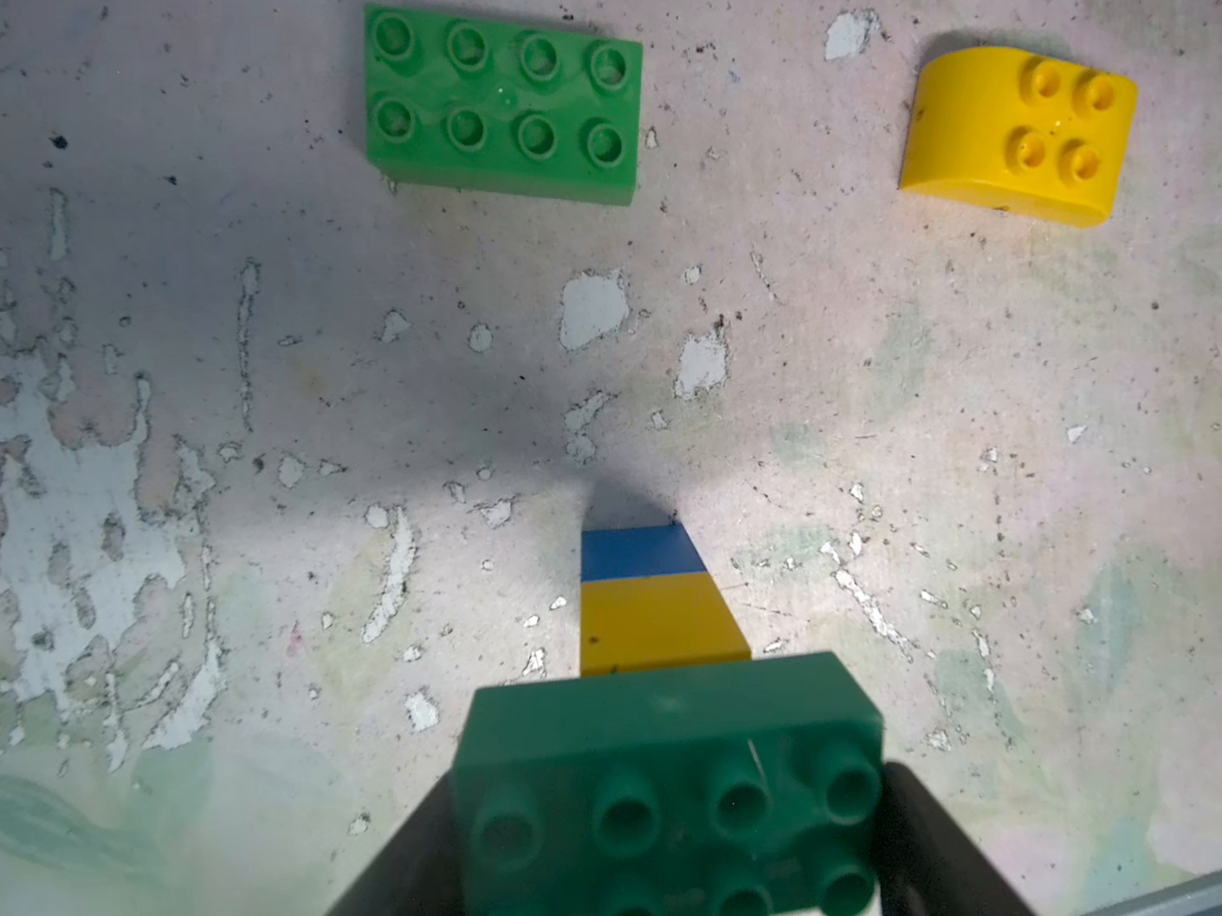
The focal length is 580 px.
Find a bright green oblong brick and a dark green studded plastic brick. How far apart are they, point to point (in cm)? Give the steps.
Bright green oblong brick: pixel (502, 119), depth ≈ 13.6 cm
Dark green studded plastic brick: pixel (662, 725), depth ≈ 7.9 cm
Offset across the image ≈ 11.3 cm
Depth offset = 13.6 − 7.9 = 5.7 cm
Straight-line distance = √(offset across the image² + depth offset²) = √(11.3² + 5.7²) = 12.7 cm
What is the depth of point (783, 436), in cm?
17.7
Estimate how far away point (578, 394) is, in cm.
16.8
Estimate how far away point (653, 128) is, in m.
0.158
